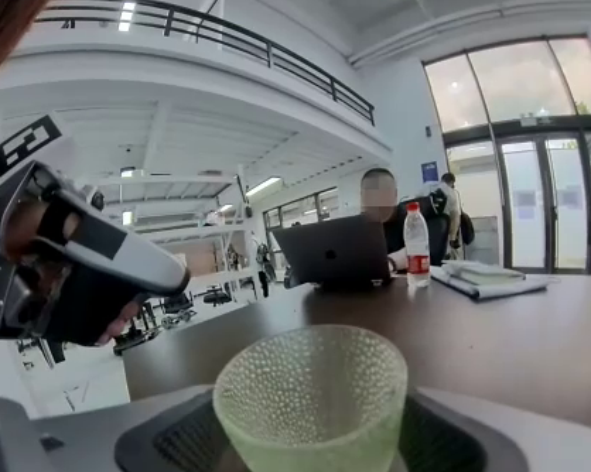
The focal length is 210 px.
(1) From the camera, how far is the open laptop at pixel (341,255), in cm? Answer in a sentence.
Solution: From the lens, the open laptop at pixel (341,255) is about 57.0 centimeters away.
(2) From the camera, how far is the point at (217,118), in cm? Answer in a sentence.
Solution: From the lens, the point at (217,118) is about 257.5 centimeters away.
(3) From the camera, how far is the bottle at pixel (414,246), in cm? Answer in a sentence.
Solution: From the lens, the bottle at pixel (414,246) is about 51.3 centimeters away.
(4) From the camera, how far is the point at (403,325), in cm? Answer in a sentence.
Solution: From the lens, the point at (403,325) is about 30.3 centimeters away.
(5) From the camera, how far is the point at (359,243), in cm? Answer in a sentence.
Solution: From the lens, the point at (359,243) is about 52.6 centimeters away.
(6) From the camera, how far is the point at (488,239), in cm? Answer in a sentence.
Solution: From the lens, the point at (488,239) is about 284.0 centimeters away.
